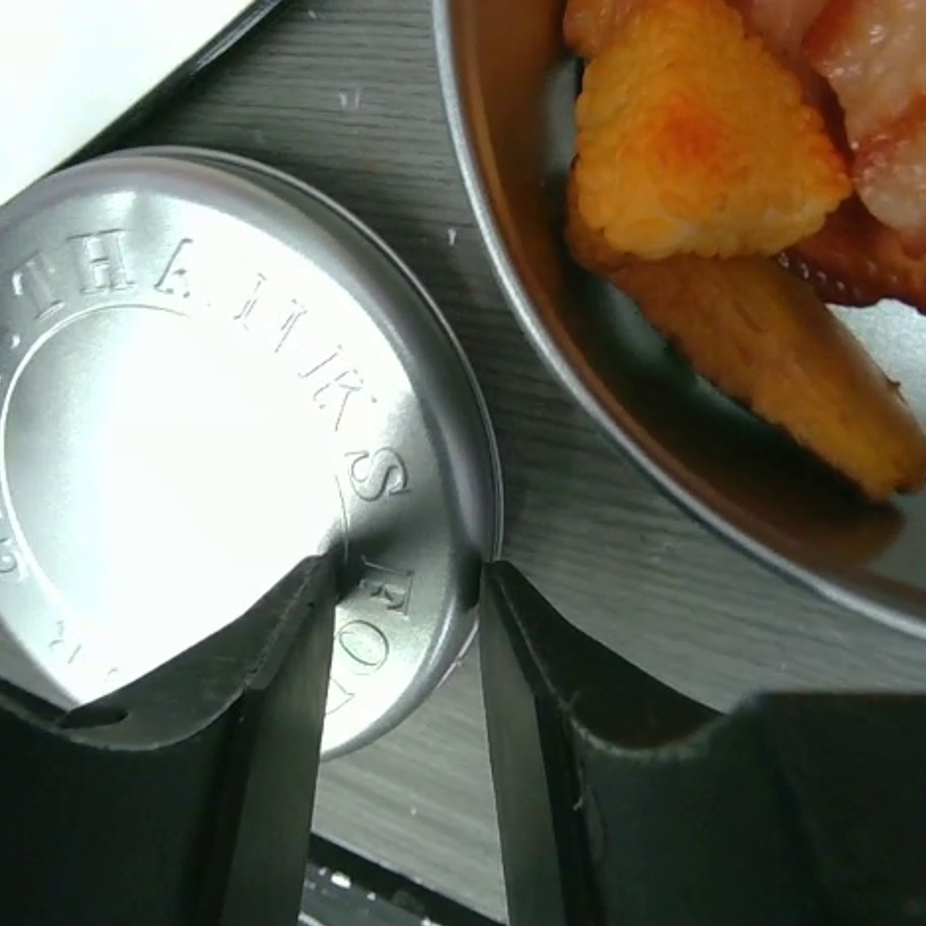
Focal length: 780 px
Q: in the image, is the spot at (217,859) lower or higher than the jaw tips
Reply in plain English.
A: In the image, the spot at (217,859) appears lower than the jaw tips.
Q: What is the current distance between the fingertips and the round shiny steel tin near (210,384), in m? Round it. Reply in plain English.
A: The Euclidean distance from the gripper fingertips to the round shiny steel tin near (210,384) is 0.05m.
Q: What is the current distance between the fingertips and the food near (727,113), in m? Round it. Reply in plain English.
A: The Euclidean distance from the gripper fingertips to the food near (727,113) is 0.09m.
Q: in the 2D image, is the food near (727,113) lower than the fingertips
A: No.
